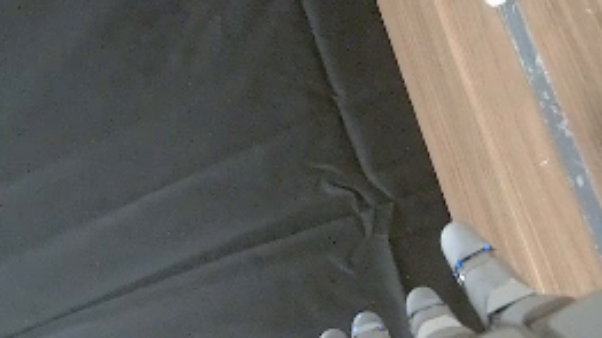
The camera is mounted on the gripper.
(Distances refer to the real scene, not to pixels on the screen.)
1. I'd like to know the distance between the spot at pixel x=534, y=189 and the spot at pixel x=322, y=210. Reply in plain English.
Roughly 22.0 cm.
2. Depth to the spot at pixel x=322, y=210, please. Reply in plain English.
The camera is 49.3 cm from the spot at pixel x=322, y=210.
3. I'd like the distance from the camera to the spot at pixel x=543, y=191. Reply in plain English.
Depth: 29.9 cm.
4. What is the depth value of the spot at pixel x=568, y=31? Reply in plain English.
That's 23.5 cm.
5. Find the distance between the spot at pixel x=253, y=143 and the camera. Reply in plain English.
Depth: 53.0 cm.
